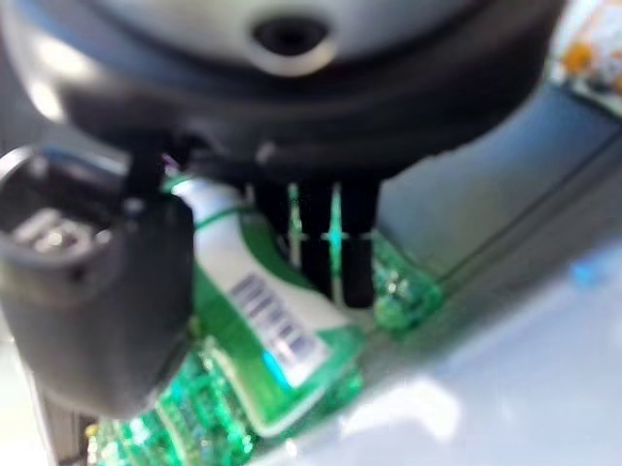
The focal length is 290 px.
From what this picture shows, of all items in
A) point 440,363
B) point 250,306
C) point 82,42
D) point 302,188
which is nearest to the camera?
point 82,42

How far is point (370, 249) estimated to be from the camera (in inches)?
5.10

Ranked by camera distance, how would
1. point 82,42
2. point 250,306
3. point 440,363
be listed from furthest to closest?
point 440,363, point 250,306, point 82,42

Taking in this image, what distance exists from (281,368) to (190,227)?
1.60 inches

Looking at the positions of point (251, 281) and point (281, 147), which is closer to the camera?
point (281, 147)

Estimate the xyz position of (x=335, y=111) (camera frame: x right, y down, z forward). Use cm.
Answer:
(0.4, -2.3, 5.1)

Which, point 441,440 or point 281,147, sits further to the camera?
point 441,440

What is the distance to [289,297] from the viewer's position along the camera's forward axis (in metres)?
0.079

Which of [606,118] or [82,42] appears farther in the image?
[606,118]

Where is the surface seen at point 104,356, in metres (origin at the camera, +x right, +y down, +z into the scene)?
(-0.043, 0.024, 0.061)

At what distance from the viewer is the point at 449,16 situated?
4.3cm

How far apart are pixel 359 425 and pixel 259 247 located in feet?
0.435

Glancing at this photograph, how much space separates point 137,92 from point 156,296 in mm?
39

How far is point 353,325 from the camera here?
0.081m

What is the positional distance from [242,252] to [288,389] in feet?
0.123

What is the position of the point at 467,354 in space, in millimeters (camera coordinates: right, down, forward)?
(85, 61, 159)

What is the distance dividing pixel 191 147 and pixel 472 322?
0.183m

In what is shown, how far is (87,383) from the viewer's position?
64 millimetres

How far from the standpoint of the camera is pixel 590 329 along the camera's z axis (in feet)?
0.381

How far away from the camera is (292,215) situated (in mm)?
127

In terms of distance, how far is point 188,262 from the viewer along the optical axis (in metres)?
0.067

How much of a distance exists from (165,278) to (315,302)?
0.125 feet

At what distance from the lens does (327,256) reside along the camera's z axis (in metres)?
0.129
